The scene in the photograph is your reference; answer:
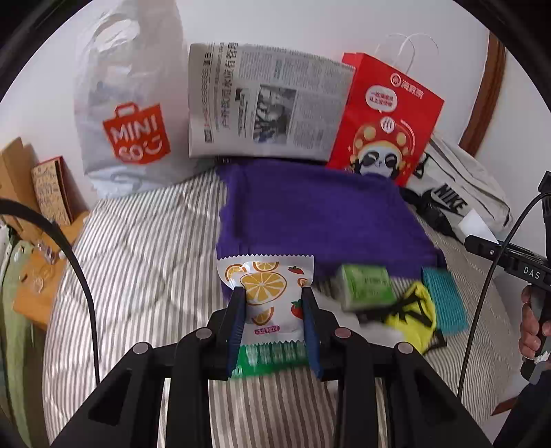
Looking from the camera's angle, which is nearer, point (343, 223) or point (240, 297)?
point (240, 297)

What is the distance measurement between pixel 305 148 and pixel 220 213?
0.671 ft

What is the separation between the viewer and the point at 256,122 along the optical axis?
0.310 meters

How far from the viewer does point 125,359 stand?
5.6 cm

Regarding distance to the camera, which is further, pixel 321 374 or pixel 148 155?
pixel 148 155

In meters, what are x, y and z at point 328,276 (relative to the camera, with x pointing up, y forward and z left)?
(-0.044, 0.244, -0.067)

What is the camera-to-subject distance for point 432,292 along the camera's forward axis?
0.245m

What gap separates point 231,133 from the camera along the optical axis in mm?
295

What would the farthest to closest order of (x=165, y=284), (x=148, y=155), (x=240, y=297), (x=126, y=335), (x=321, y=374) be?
1. (x=148, y=155)
2. (x=165, y=284)
3. (x=126, y=335)
4. (x=240, y=297)
5. (x=321, y=374)

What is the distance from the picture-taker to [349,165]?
1.285ft

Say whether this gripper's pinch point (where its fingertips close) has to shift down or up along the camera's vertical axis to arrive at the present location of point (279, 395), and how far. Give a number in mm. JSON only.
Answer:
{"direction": "down", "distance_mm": 111}

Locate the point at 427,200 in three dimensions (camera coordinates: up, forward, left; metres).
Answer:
(0.094, 0.403, -0.374)

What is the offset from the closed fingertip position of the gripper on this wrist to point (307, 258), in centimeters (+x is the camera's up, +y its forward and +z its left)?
(2.2, 0.9, -2.4)

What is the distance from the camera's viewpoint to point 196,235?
27.0 cm

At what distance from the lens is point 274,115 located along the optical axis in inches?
12.12

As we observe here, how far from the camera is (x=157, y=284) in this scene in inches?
8.43

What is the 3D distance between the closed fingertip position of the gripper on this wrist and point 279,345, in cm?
9.1

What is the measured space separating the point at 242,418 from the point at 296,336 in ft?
0.394

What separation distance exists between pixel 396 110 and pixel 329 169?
0.194 meters

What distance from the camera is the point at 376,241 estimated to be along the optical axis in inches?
12.37

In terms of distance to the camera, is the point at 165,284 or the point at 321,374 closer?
the point at 321,374

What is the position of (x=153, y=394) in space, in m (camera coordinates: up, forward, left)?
(-0.056, 0.052, 0.043)

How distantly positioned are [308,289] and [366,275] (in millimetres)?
148

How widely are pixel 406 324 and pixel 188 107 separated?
0.388m

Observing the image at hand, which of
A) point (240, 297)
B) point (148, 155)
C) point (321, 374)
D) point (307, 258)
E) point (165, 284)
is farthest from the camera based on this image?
point (148, 155)

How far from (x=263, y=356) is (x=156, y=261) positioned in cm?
16.8

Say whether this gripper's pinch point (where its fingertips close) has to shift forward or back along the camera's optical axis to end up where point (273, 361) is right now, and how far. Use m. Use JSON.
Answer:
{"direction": "forward", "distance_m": 0.049}
